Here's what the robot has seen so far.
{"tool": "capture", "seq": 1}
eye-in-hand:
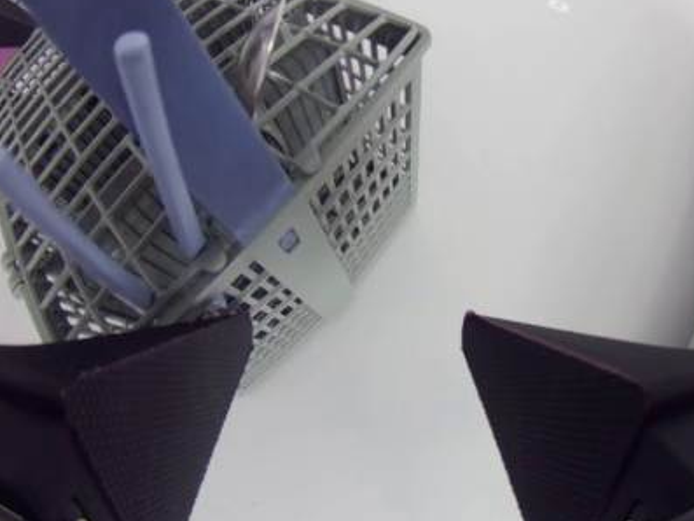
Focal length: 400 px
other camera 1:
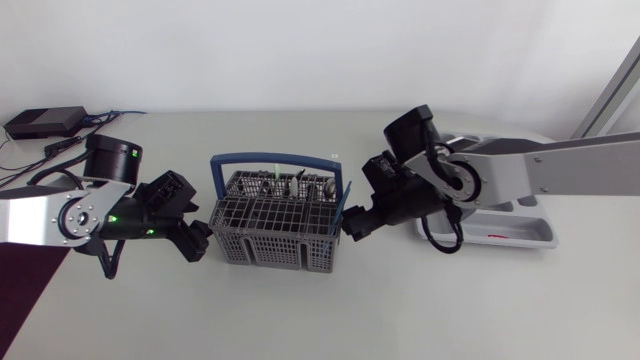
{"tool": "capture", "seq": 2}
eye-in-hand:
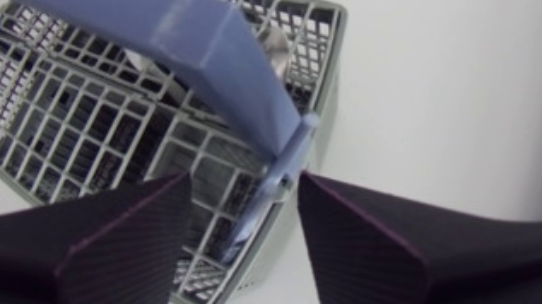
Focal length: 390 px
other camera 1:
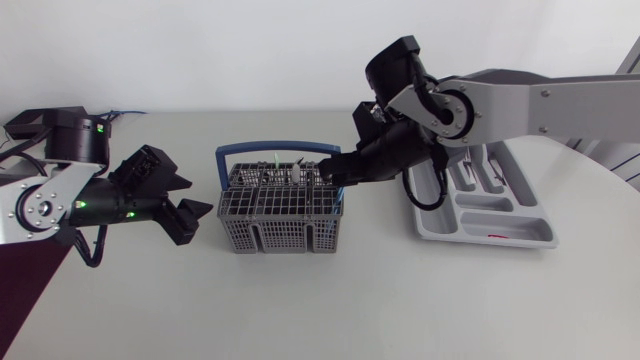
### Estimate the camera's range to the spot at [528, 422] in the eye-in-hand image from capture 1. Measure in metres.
The spot at [528, 422] in the eye-in-hand image from capture 1 sits 0.074m from the camera.

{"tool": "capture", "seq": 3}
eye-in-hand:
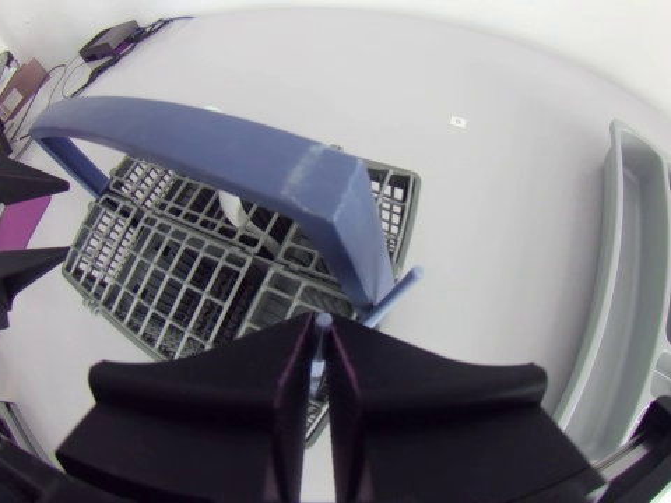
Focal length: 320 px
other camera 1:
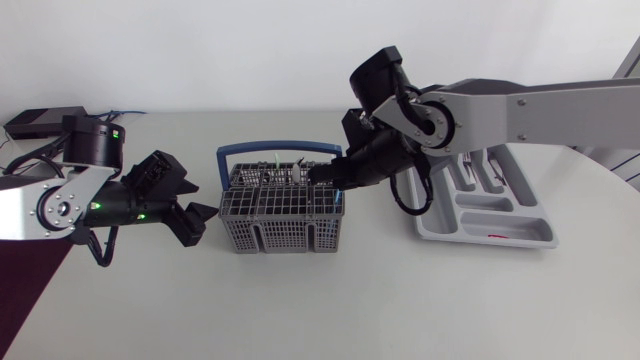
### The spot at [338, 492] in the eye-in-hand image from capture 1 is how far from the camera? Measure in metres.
The camera sees the spot at [338, 492] in the eye-in-hand image from capture 1 at a depth of 0.176m.

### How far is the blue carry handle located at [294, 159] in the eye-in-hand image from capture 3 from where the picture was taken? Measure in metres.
From where the picture was taken, the blue carry handle located at [294, 159] in the eye-in-hand image from capture 3 is about 0.063m away.

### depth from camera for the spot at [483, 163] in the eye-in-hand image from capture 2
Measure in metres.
The distance from the camera to the spot at [483, 163] in the eye-in-hand image from capture 2 is 0.253m.

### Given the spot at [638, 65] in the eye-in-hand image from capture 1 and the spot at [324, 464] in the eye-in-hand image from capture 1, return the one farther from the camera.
For the spot at [638, 65] in the eye-in-hand image from capture 1 versus the spot at [324, 464] in the eye-in-hand image from capture 1, the deeper object is the spot at [638, 65] in the eye-in-hand image from capture 1.

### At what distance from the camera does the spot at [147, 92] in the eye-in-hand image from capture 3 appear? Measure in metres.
The scene depth at the spot at [147, 92] in the eye-in-hand image from capture 3 is 0.458m.

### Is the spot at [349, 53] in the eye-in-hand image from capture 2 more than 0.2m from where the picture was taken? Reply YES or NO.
YES.

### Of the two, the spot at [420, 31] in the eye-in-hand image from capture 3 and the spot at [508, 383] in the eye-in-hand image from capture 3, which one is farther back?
Of the spot at [420, 31] in the eye-in-hand image from capture 3 and the spot at [508, 383] in the eye-in-hand image from capture 3, the one sitting further away is the spot at [420, 31] in the eye-in-hand image from capture 3.

